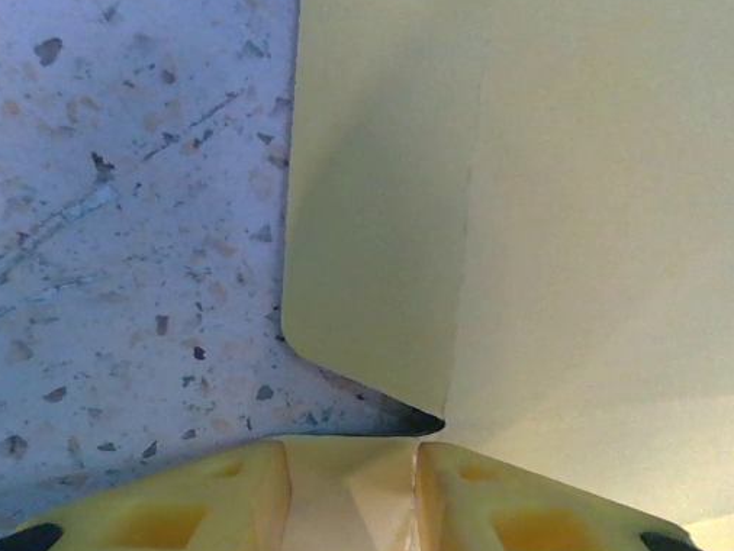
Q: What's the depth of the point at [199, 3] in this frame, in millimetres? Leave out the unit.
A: 73
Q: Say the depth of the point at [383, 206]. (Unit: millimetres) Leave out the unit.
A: 87
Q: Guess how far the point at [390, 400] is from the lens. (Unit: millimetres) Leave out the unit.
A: 99
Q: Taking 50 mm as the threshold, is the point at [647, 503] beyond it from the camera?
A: yes
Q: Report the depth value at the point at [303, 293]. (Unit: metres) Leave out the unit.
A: 0.087
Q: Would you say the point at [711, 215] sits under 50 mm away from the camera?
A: no
